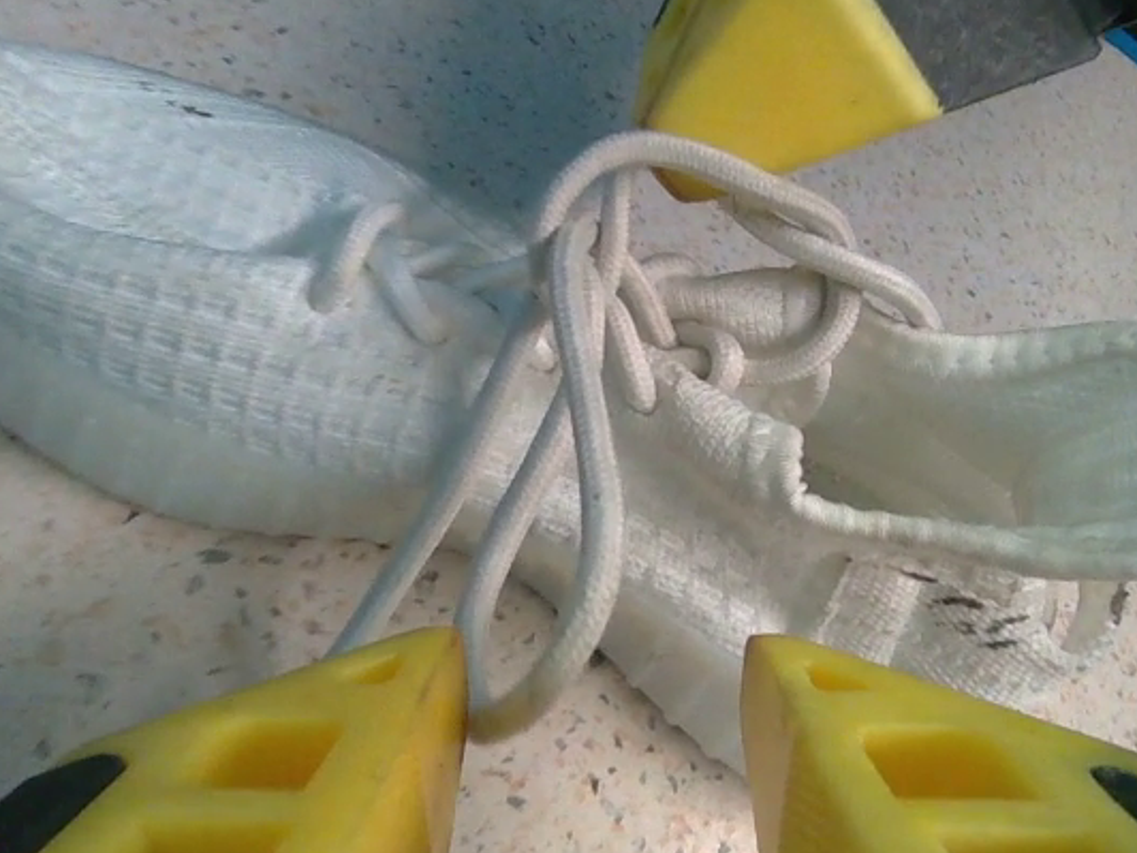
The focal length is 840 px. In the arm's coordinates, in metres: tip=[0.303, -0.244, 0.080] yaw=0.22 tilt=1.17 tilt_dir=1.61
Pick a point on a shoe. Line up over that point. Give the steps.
Shoe: pixel (234, 317)
Spot straight below the gripper: (599, 684)
Offset right in the picture ~ -0.053 m
Offset up in the picture ~ 0.054 m
Picture right, in the arm's axes = (cos(yaw), sin(yaw)) = (cos(0.22), sin(0.22)) = (0.976, 0.218)
Picture up, in the arm's axes = (-sin(yaw), cos(yaw)) = (-0.218, 0.976)
Move = offset right * picture right + offset up * picture up = -0.053 * (0.976, 0.218) + 0.054 * (-0.218, 0.976) = (-0.064, 0.041) m
Goal = tip + move = (0.303, -0.244) + (-0.064, 0.041) = (0.239, -0.203) m
Distance to move = sqrt((-0.064)**2 + 0.041**2) = 0.076 m
Lined up already (within 0.02 m)? 0.076 >= 0.02, so no
